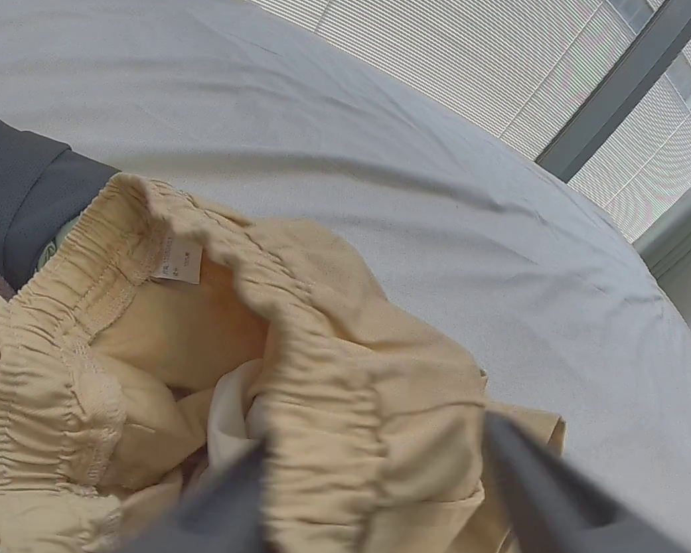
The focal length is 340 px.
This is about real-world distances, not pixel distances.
As the crow flies, point (662, 160) to point (459, 160) is 131 centimeters.
The camera is separated from point (508, 256) by 45 centimeters.
The camera is separated from point (405, 332) by 10 centimeters.
Between point (682, 69) and point (459, 160), the lens is nearest to point (459, 160).
Point (662, 160) is at a depth of 110 centimeters.
The range from the camera to point (572, 294) is 47 centimeters.
